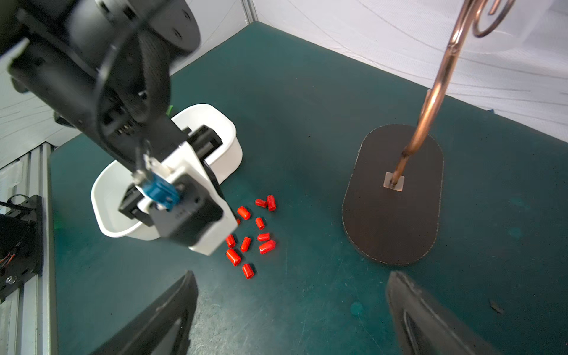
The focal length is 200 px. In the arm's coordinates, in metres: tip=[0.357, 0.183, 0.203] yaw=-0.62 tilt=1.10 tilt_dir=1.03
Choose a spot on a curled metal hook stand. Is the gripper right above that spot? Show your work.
Curled metal hook stand: at (456, 45)
Spot straight below the gripper: (312, 313)
Offset right in the picture ≈ 0.133 m
Offset up in the picture ≈ 0.154 m
Picture right, in the arm's axes = (cos(yaw), sin(yaw)) = (cos(-0.62), sin(-0.62)) = (0.814, -0.581)
Picture up, in the arm's axes = (-sin(yaw), cos(yaw)) = (0.581, 0.814)
Move = offset right · picture right + offset up · picture up = 0.133 · (0.814, -0.581) + 0.154 · (0.581, 0.814) = (0.198, 0.048) m
New position = tip + move = (0.357, 0.183) + (0.198, 0.048) = (0.555, 0.231) m
Length of the move = √(0.198² + 0.048²) = 0.204 m
Lined up (within 0.02 m)? 0.204 ≥ 0.02, so no
